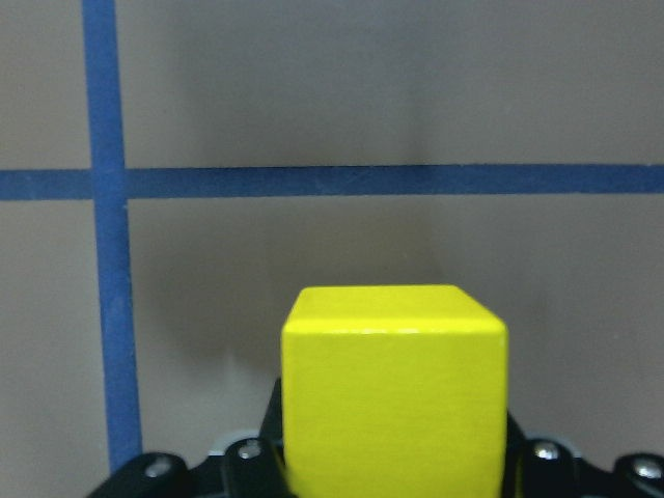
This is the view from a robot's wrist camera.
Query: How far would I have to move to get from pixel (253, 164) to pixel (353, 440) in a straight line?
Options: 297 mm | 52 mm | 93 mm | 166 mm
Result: 93 mm
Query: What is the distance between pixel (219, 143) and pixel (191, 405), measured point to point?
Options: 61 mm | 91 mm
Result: 91 mm
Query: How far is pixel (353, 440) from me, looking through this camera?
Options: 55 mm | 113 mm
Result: 113 mm
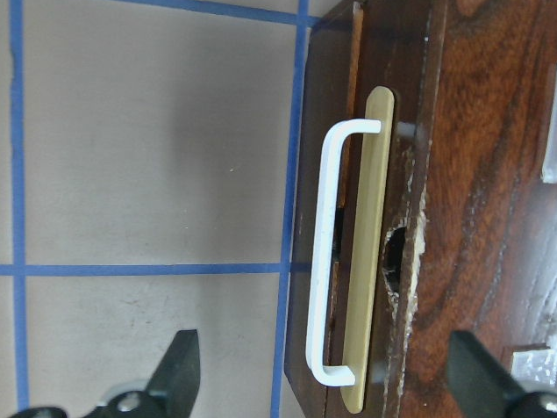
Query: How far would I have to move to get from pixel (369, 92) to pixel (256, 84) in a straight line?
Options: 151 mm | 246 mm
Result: 151 mm
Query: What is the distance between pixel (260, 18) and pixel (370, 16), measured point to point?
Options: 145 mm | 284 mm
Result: 145 mm
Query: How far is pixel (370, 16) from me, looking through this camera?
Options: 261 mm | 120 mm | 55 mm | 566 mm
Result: 261 mm
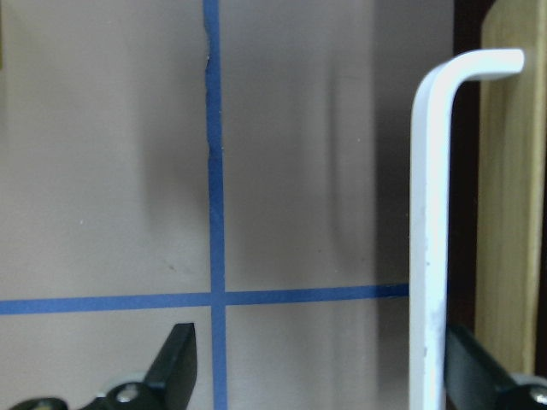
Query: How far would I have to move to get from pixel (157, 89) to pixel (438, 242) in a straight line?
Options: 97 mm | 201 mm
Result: 201 mm
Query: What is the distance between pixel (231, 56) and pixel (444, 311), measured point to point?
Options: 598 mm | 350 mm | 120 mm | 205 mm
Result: 205 mm
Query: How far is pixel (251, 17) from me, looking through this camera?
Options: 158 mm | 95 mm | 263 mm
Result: 263 mm
